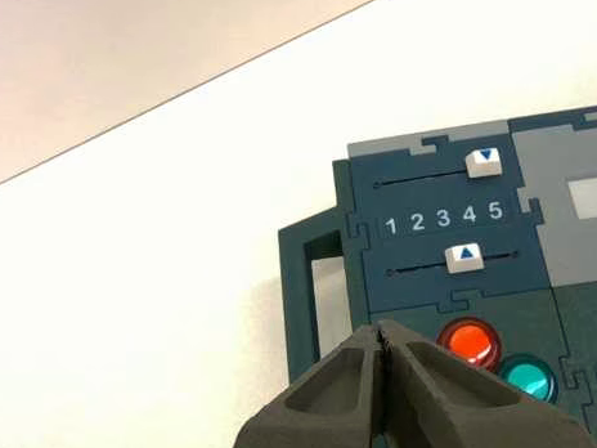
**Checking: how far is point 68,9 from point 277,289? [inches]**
About 9.5 in.

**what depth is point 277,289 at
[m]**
About 0.408 m.

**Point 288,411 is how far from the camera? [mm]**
About 87 mm.

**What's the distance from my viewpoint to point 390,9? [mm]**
About 496 mm.

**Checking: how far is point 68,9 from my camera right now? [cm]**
About 40.2 cm.

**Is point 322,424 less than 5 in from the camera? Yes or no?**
Yes.

